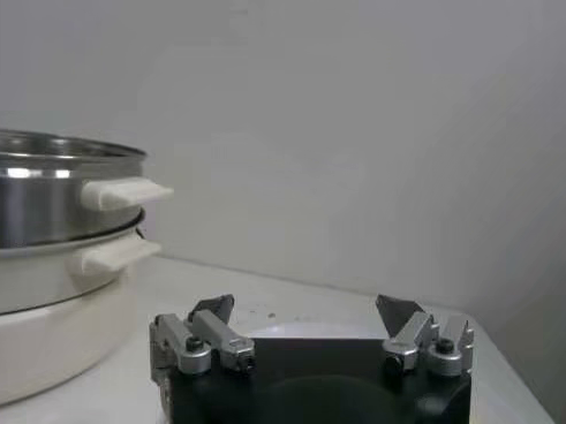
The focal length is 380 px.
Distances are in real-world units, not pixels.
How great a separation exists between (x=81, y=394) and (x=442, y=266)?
22.51 inches

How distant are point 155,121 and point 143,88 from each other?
0.064 metres

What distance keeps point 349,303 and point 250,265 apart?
0.199 m

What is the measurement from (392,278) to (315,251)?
0.487ft

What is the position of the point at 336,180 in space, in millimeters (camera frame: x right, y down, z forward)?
(94, -56, 665)

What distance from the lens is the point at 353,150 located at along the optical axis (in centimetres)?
65.0

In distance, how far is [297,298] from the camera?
0.638 metres

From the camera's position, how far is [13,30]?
2.383 ft

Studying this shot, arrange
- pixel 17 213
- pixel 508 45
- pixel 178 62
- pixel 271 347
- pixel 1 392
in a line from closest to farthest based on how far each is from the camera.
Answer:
pixel 271 347
pixel 17 213
pixel 1 392
pixel 508 45
pixel 178 62

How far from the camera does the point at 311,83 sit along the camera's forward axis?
64.1 centimetres

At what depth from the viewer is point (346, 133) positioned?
0.646 metres

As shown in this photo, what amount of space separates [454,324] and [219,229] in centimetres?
58.0

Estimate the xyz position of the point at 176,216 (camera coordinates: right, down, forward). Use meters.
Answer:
(-0.202, 0.008, 0.725)

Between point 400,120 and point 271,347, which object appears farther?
point 400,120

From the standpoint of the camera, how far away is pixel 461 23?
0.586 m

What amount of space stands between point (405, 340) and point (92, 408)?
319 millimetres

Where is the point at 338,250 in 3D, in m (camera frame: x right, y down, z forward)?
(0.101, 0.071, 0.689)

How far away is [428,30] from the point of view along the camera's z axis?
59.6 cm

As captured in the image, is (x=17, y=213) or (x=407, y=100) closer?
(x=17, y=213)

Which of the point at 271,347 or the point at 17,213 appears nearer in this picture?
the point at 271,347

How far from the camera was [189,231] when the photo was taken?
72.6 cm

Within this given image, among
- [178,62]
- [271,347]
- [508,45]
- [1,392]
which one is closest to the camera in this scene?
[271,347]

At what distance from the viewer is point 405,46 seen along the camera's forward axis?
605 mm
